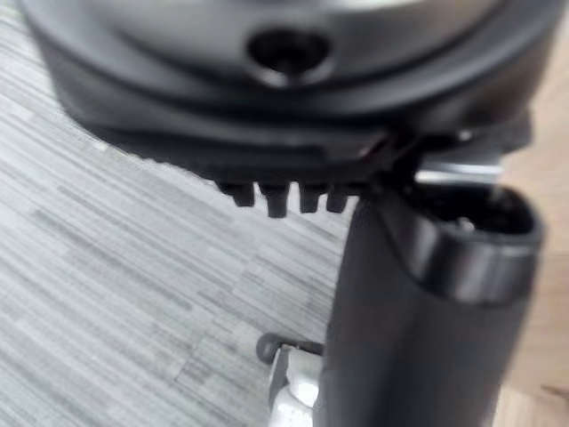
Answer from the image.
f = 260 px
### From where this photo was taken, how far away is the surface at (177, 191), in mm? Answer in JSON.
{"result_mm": 661}

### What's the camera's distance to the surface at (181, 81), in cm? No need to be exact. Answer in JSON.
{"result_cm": 5}

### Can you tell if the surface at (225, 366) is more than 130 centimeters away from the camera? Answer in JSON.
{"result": false}

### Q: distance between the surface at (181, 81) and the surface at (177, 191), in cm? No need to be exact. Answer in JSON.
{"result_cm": 68}

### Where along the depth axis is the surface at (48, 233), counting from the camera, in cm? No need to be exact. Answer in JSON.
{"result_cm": 60}

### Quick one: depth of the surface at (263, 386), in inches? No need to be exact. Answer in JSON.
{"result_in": 21}

